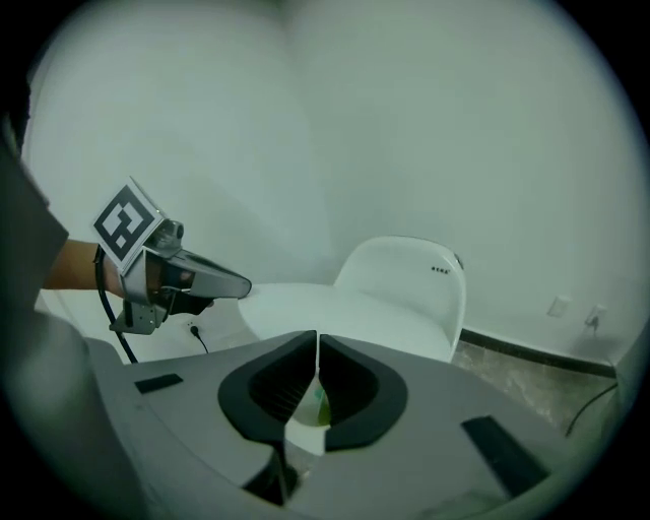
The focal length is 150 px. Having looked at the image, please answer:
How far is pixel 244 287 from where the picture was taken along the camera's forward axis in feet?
0.61

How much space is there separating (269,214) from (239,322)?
1.749ft

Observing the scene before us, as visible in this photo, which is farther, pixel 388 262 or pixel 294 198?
pixel 294 198

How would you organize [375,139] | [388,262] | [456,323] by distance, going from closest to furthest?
[456,323], [388,262], [375,139]

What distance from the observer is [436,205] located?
0.47m

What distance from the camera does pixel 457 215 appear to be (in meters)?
0.43

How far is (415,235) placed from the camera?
0.57 m

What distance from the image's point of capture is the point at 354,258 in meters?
0.48

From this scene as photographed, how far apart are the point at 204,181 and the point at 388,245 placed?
690 millimetres

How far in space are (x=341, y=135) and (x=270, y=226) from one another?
554mm

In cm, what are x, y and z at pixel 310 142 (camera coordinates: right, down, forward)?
(-8.1, -64.4, 72.0)

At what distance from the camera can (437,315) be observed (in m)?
0.30

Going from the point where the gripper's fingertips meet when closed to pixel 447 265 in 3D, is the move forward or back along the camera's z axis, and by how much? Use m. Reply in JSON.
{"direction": "forward", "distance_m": 0.189}

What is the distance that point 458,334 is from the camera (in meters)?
0.24

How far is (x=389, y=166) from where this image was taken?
1.743 feet

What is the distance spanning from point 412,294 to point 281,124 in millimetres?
908

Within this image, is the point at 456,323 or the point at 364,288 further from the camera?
the point at 364,288

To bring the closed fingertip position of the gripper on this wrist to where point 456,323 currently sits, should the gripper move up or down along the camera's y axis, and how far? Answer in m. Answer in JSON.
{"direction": "down", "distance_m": 0.082}

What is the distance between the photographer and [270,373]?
62mm

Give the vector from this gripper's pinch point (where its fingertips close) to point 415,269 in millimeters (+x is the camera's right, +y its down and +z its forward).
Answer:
(236, -28, 247)

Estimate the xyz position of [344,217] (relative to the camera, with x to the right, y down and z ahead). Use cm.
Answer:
(10.7, -22.9, 81.1)

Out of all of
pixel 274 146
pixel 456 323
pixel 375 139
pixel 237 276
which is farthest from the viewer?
pixel 274 146

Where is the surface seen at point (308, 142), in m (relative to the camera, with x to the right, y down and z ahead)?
(-0.091, -0.638, 0.712)

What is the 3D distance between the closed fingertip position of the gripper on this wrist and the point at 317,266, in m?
0.81

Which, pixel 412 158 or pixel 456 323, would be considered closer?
pixel 456 323

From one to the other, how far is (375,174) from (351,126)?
0.25 meters

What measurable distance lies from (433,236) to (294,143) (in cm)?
78.0
